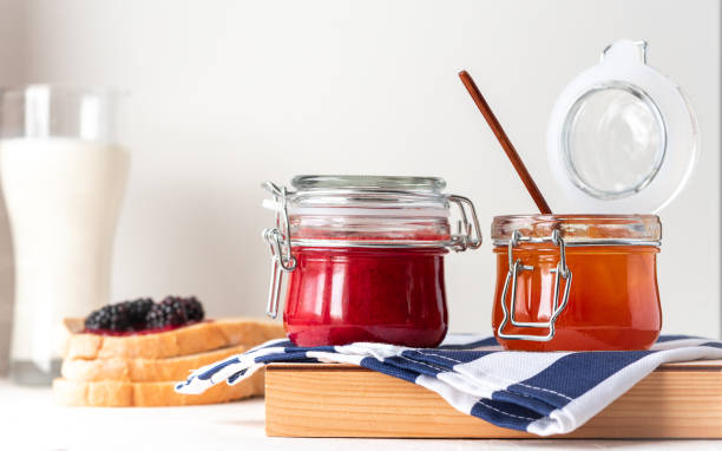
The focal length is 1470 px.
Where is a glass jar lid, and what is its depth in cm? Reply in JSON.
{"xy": [373, 213], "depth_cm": 75.0}
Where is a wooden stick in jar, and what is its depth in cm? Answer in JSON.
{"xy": [505, 143], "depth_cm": 78.4}
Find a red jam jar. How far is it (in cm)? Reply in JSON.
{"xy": [365, 259], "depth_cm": 74.1}
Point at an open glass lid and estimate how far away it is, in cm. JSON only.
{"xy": [622, 136], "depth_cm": 79.8}
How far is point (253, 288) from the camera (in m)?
1.103
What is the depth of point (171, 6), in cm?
111.9
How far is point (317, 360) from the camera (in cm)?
72.5
